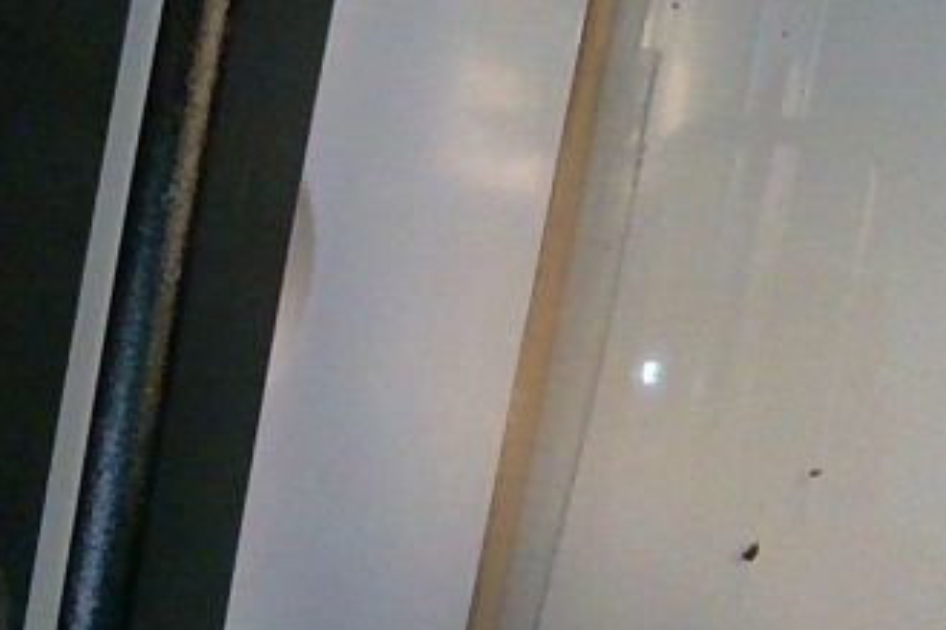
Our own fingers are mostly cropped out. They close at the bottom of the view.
<question>The distance from the gripper fingertips to the black bar handle near column 142, row 254 is what?
[1] 1.7 in
[2] 1.0 in
[3] 3.0 in</question>
<answer>1</answer>
